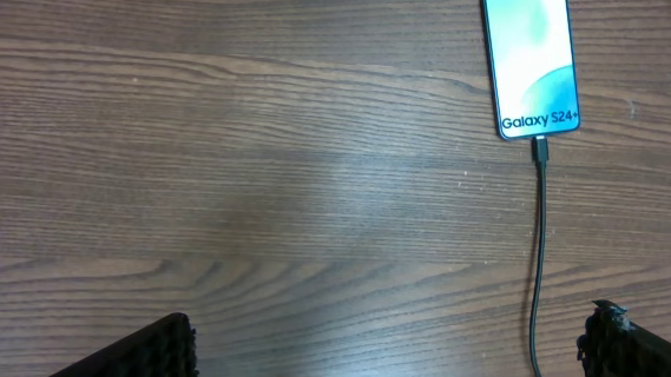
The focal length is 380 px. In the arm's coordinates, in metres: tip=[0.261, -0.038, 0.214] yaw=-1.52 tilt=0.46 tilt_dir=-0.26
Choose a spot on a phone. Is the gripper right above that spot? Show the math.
Phone: pixel (531, 50)
Where the gripper would land: (335, 234)
Error right in the image ~ 0.164 m
Error up in the image ~ 0.160 m
Image right, in the arm's axes = (cos(yaw), sin(yaw)) = (cos(-1.52), sin(-1.52)) = (0.051, -0.999)
Image up, in the arm's axes = (-sin(yaw), cos(yaw)) = (0.999, 0.051)
Move = error right * image right + error up * image up = 0.164 * (0.051, -0.999) + 0.160 * (0.999, 0.051) = (0.168, -0.156) m
Goal = tip + move = (0.261, -0.038) + (0.168, -0.156) = (0.429, -0.194) m
Distance to move = sqrt(0.168**2 + (-0.156)**2) = 0.229 m
Lined up (within 0.02 m)? 0.229 >= 0.02, so no
